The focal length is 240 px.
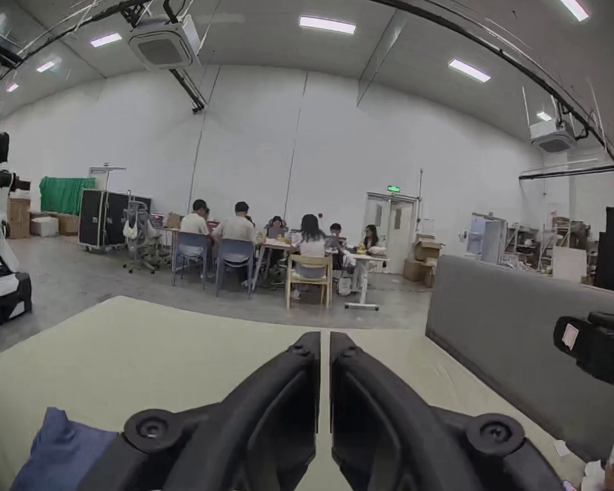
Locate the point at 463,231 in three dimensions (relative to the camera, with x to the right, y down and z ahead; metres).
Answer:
(4.968, -0.386, 6.555)

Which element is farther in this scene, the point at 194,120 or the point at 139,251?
the point at 194,120

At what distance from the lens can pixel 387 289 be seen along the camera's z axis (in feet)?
15.458

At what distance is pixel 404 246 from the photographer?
654.9cm

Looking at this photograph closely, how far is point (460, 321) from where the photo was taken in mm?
1029

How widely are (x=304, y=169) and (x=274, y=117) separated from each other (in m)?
1.689

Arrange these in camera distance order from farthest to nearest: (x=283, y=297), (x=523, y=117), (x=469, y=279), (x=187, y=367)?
(x=523, y=117), (x=283, y=297), (x=469, y=279), (x=187, y=367)

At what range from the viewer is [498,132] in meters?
6.307

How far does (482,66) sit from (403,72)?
84.84 inches

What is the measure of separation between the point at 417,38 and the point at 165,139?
6.854 m

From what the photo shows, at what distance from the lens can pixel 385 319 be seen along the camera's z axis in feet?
9.695

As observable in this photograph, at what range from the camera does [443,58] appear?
385.5cm

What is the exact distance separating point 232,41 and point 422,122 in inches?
231.72

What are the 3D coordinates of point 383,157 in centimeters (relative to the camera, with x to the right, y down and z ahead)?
(211.2, -242.9, 612.3)

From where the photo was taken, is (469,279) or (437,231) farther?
(437,231)

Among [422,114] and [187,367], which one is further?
[422,114]

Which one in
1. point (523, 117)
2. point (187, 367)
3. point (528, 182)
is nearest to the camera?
point (187, 367)

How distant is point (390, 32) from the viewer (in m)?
3.280

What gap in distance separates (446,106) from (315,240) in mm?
7030

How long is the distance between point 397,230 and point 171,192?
636.2 centimetres

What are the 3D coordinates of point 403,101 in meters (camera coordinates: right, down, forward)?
(2.848, -4.365, 5.970)

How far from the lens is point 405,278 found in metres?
6.098

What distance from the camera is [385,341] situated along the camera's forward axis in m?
1.233
